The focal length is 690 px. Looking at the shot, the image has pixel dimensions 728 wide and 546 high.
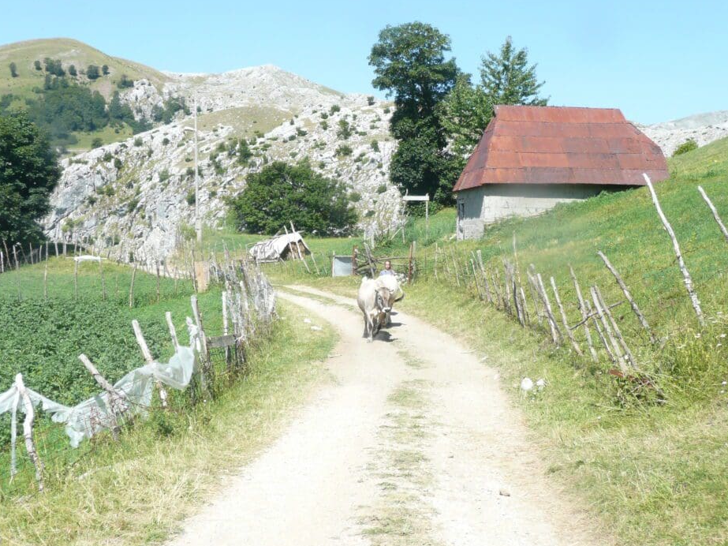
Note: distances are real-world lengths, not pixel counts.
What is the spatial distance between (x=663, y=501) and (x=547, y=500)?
111cm

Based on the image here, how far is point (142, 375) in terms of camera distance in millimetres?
8825

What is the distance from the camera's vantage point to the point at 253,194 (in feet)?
208

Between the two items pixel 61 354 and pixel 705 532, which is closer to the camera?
pixel 705 532

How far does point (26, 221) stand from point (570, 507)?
4588 cm

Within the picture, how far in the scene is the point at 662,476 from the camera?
6.13 meters

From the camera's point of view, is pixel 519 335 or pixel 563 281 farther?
pixel 563 281

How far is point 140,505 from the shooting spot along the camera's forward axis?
20.4 feet

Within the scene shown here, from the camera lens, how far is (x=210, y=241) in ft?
157

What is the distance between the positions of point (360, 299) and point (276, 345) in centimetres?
273

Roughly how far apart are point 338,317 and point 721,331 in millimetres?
13541

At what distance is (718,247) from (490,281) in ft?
18.8

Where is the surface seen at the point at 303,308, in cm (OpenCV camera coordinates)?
(-198, 114, 2258)

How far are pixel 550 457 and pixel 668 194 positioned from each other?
1874 cm

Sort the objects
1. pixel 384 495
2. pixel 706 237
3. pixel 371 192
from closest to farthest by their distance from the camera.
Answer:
pixel 384 495
pixel 706 237
pixel 371 192

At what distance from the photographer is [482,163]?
32.0 m

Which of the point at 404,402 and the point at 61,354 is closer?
the point at 404,402

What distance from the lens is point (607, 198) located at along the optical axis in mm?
27711

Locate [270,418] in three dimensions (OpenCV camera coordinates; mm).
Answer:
(-1264, 1958, 9350)

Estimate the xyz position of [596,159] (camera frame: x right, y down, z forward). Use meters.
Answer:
(10.91, -5.31, 32.43)

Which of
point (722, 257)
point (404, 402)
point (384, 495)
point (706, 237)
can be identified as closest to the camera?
point (384, 495)

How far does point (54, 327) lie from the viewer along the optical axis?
1834cm

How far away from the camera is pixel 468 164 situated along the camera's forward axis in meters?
34.7
